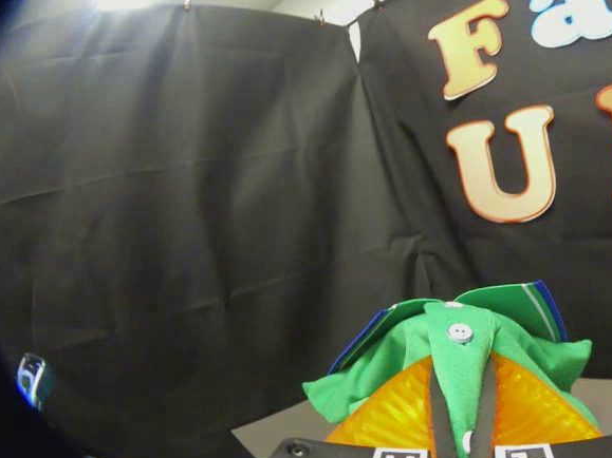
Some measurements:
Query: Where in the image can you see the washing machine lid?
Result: not in view
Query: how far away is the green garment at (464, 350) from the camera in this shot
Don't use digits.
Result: five inches
